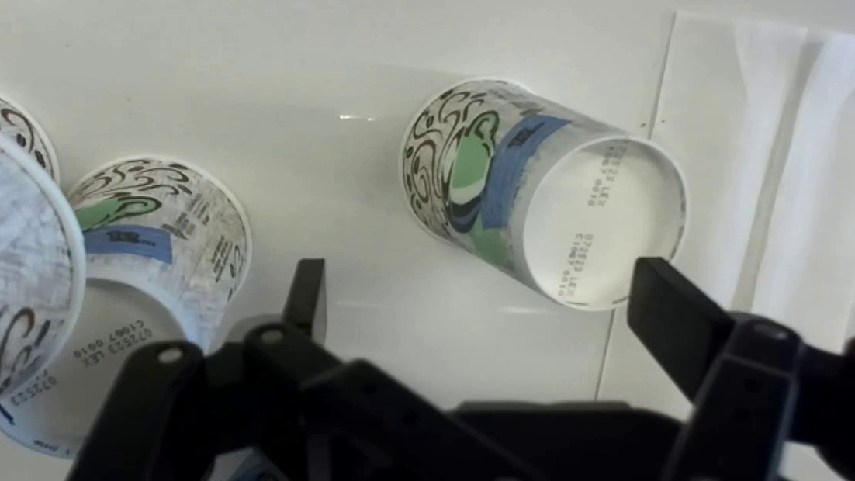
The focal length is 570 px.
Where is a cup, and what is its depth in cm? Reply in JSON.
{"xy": [552, 192], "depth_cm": 18.0}
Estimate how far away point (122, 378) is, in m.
0.10
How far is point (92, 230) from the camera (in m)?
0.19
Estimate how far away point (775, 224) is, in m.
0.33
